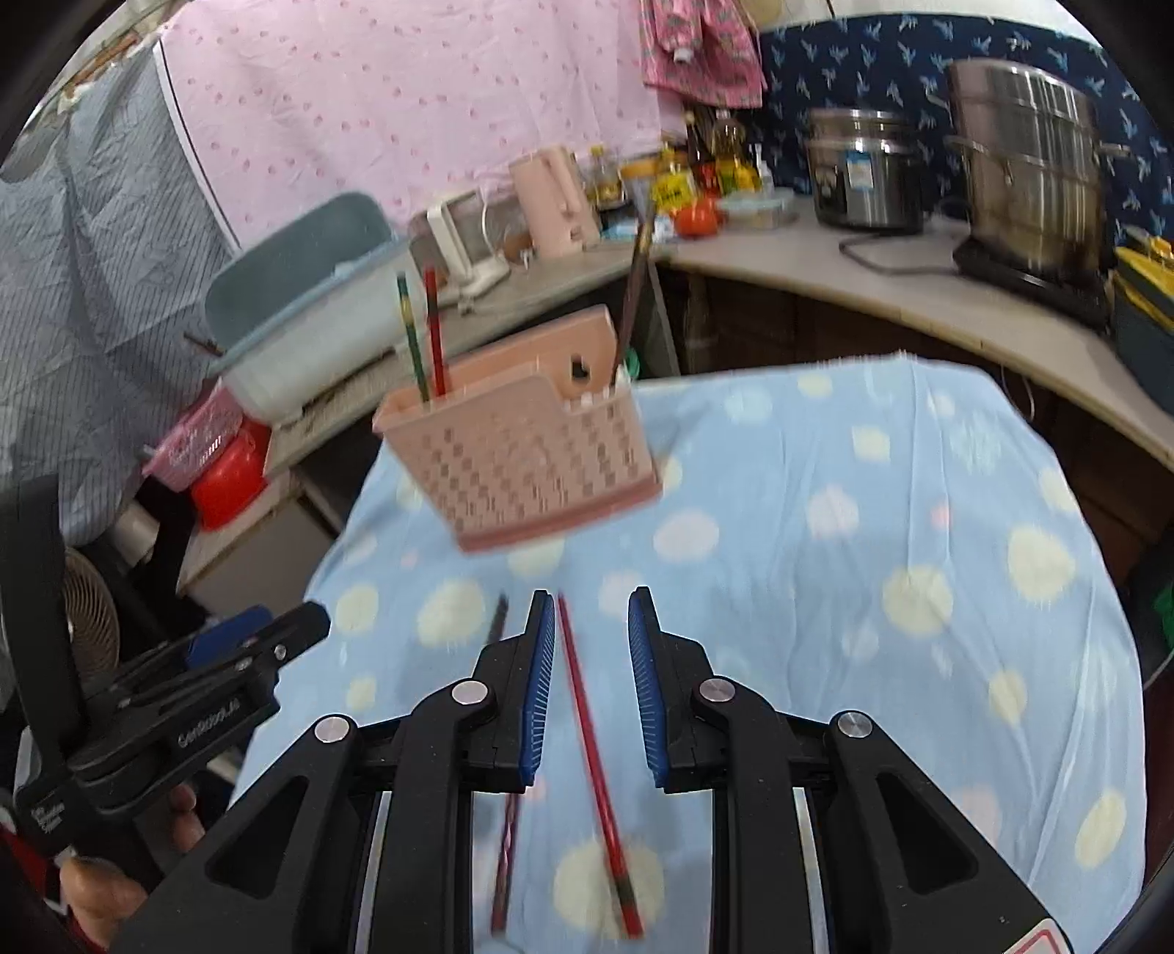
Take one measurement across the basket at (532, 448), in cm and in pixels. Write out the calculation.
Real span ≈ 15.6 cm
Edge pixels: (483, 349), (550, 533)
Apparent span = √((550 − 483)² + (533 − 349)²) = 196 px
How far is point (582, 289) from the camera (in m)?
0.689
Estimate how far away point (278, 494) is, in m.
0.662
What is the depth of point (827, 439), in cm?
34.1
